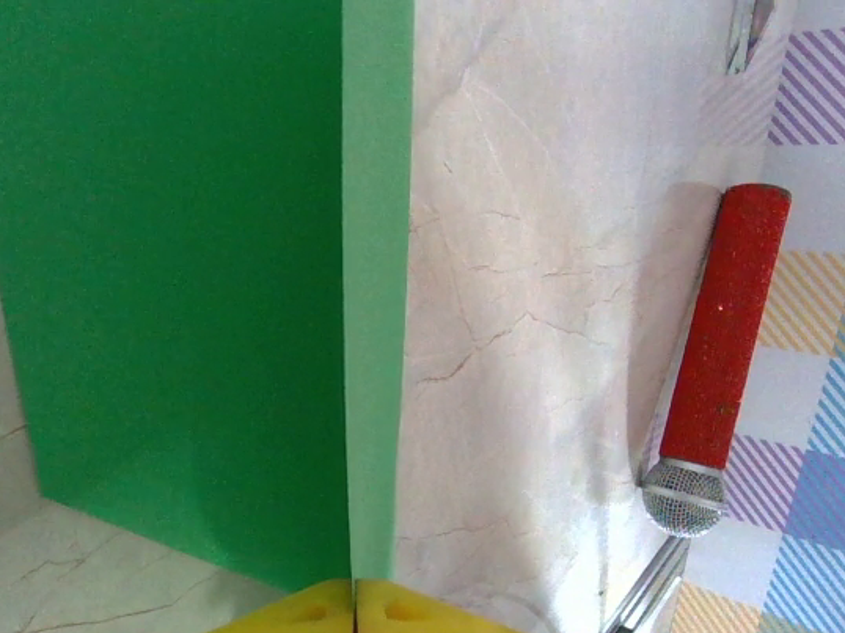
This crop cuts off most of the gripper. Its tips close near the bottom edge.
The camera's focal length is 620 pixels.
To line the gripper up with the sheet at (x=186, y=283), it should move 0.9in left and 1.9in up.
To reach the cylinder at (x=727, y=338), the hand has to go right.
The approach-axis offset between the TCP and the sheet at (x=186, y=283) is 0.3in.
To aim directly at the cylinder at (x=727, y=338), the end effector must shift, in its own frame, down.
